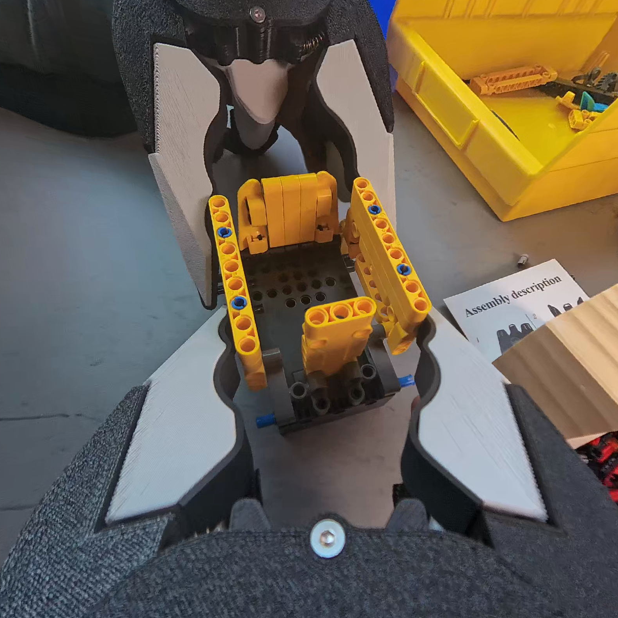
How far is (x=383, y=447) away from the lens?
154 millimetres

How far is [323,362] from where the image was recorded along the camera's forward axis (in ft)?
0.41

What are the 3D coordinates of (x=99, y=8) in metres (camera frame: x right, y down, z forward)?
(-0.120, -0.172, 0.207)

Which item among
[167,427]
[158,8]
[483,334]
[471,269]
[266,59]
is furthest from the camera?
[471,269]

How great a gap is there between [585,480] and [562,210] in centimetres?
28.0

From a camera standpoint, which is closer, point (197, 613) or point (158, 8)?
point (197, 613)

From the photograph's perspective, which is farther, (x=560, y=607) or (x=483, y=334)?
(x=483, y=334)

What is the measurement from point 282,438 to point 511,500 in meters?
0.12

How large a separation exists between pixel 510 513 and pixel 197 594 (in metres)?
0.06

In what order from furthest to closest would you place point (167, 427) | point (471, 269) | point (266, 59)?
1. point (471, 269)
2. point (266, 59)
3. point (167, 427)

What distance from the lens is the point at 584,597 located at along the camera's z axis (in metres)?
0.04

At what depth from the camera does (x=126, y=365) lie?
169 millimetres

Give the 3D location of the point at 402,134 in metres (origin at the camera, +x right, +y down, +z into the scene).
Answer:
(0.086, -0.156, 0.293)

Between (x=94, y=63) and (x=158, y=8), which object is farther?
(x=94, y=63)

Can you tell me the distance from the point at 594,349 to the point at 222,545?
6.23 inches

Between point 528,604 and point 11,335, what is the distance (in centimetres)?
22.9

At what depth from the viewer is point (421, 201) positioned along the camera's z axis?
0.25 meters

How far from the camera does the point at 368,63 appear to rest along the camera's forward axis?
0.486 ft

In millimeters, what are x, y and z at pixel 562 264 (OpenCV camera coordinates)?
(192, -33, 227)

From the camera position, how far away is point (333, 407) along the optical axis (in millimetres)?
135

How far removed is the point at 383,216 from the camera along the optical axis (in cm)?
13.1

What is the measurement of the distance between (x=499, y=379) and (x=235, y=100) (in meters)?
0.18

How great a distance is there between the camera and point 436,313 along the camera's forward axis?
0.390 feet
